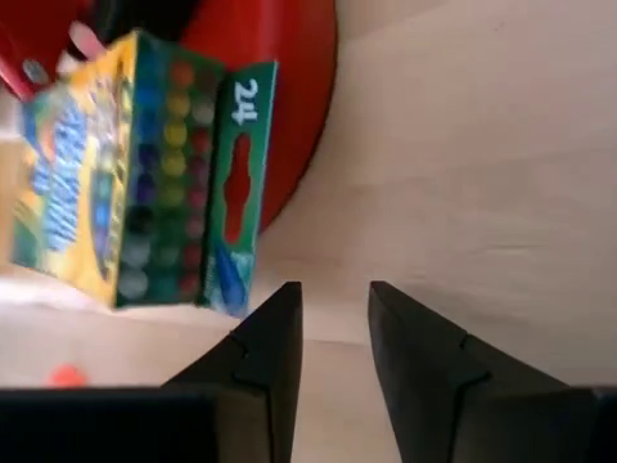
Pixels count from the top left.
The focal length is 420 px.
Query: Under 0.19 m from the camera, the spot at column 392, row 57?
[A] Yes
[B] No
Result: A
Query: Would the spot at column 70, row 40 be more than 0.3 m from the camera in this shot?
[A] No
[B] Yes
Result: A
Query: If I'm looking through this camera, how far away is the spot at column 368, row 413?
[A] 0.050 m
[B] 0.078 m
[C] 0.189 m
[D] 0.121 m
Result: D
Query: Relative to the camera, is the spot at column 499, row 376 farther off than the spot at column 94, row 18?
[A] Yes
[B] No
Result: B
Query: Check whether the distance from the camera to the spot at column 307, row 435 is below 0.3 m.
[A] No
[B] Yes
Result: B
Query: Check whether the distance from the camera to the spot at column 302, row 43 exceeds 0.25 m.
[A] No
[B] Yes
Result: A
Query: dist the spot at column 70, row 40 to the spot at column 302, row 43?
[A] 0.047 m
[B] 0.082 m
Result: B
